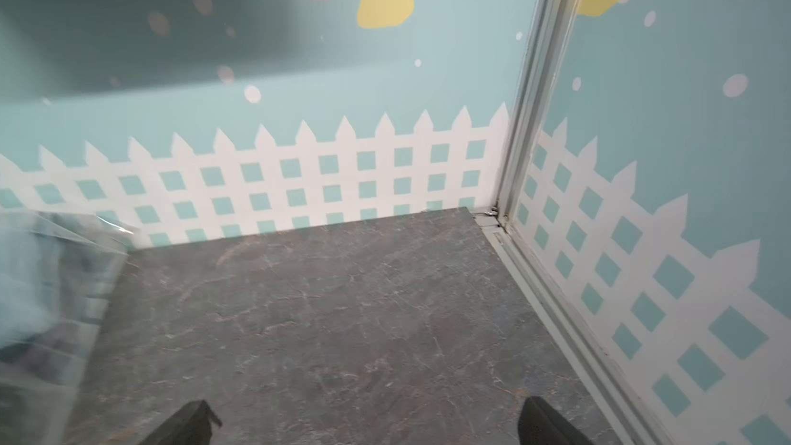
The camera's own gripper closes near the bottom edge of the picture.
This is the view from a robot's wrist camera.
<question>camera to the bag seen at (x=77, y=315) distance pls
A. 17.0 cm B. 36.8 cm C. 7.8 cm D. 3.6 cm</question>
<answer>B</answer>
<question>How far should you strafe to line up with the bag seen at (x=77, y=315)?
A. right by 33.3 cm B. left by 33.3 cm</question>
<answer>B</answer>
